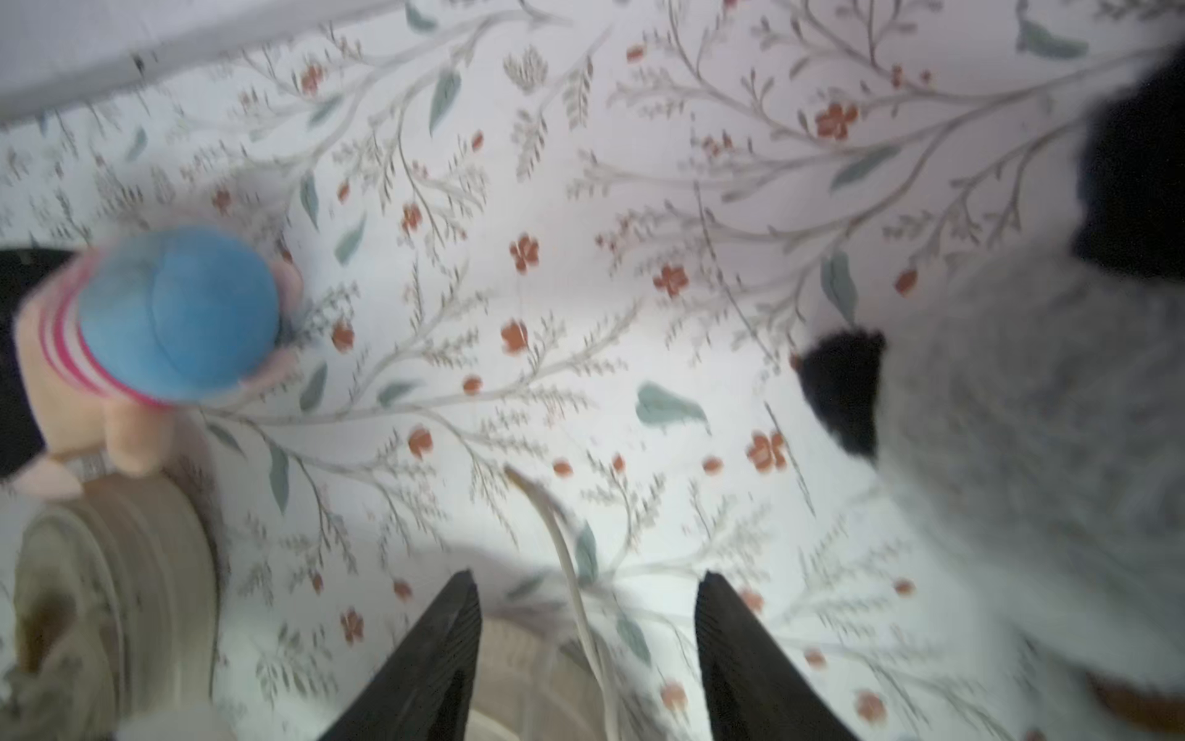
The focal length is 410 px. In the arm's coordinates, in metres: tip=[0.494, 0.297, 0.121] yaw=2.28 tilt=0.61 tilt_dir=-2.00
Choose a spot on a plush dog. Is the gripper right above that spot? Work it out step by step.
Plush dog: pixel (1010, 410)
Going straight down, the gripper lands at: (650, 500)
Gap right in the image ≈ 0.094 m
Gap up in the image ≈ 0.041 m
Image right, in the arm's axes = (cos(yaw), sin(yaw)) = (cos(2.28), sin(2.28)) = (-0.651, 0.759)
Image up, in the arm's axes = (-sin(yaw), cos(yaw)) = (-0.759, -0.651)
Move = gap right × image right + gap up × image up = 0.094 × (-0.651, 0.759) + 0.041 × (-0.759, -0.651) = (-0.092, 0.045) m
Target = tip + move = (0.494, 0.297) + (-0.092, 0.045) = (0.402, 0.342) m
Distance to move = √((-0.092)² + 0.045²) = 0.102 m
Lined up (within 0.02 m)? 0.102 ≥ 0.02, so no
